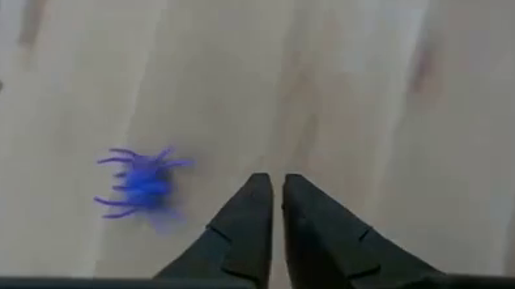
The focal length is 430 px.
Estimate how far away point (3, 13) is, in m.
0.16
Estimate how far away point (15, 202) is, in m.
0.15
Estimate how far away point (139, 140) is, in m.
0.15
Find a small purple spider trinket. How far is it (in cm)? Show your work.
Position in the image: (144, 175)
Opposite edges: (142, 156), (143, 211)
Size in pixels = √((143 − 142)² + (211 − 156)²) = 55 px
Actual size ≈ 2.0 cm
Distance from the camera = focal length × actual size / size in pixels = 430 × 2.0 / 55 = 15.6 cm
